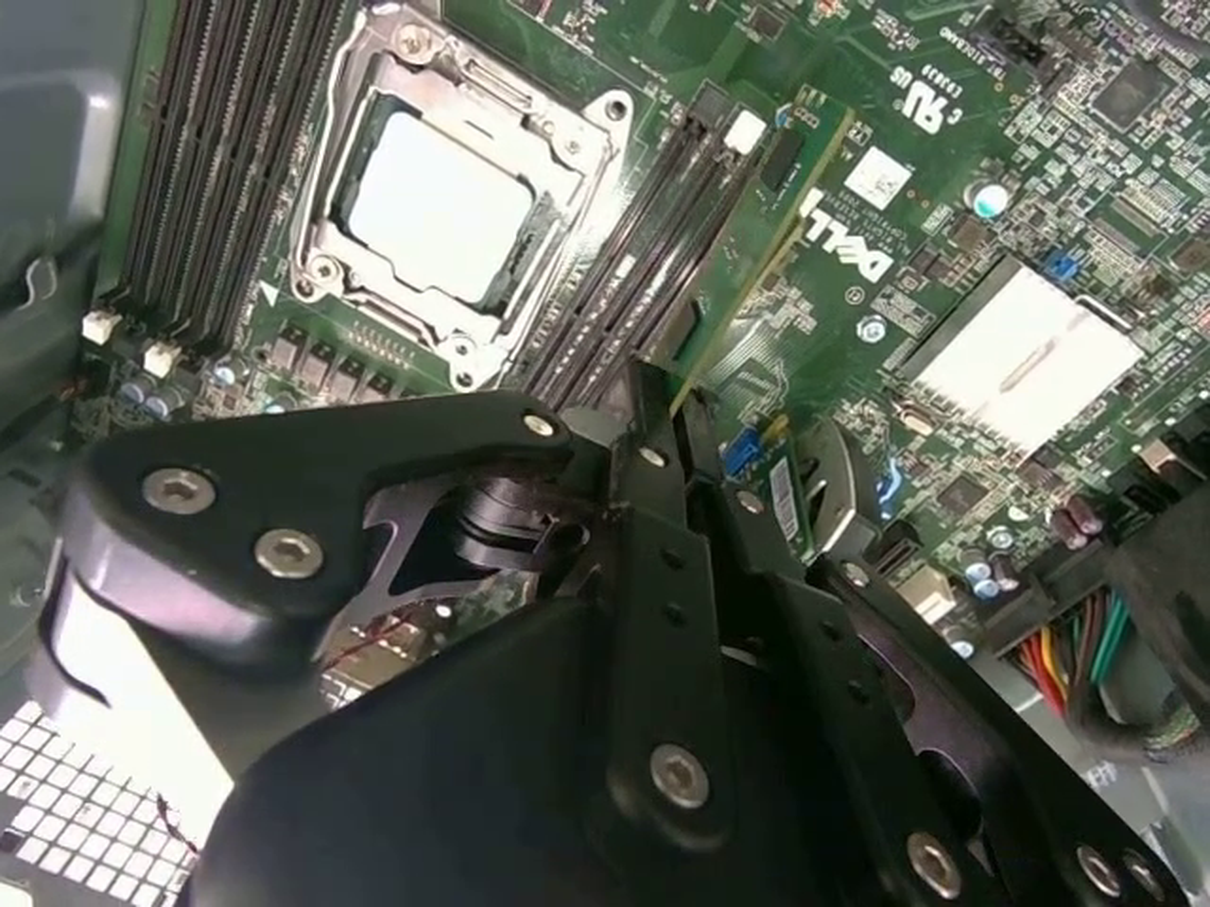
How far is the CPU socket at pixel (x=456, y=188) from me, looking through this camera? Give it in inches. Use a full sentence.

Looking through the camera, the CPU socket at pixel (x=456, y=188) is about 7.9 inches away.

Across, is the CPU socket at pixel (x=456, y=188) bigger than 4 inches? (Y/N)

N

